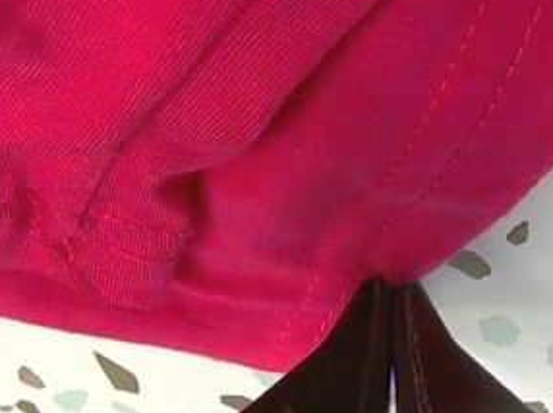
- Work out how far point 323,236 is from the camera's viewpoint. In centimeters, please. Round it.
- roughly 12 cm
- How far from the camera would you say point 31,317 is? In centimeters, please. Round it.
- roughly 15 cm
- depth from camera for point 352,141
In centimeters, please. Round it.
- roughly 10 cm
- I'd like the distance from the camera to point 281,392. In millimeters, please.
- roughly 89 mm
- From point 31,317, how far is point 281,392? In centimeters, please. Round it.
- roughly 7 cm
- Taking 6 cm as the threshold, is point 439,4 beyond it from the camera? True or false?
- true
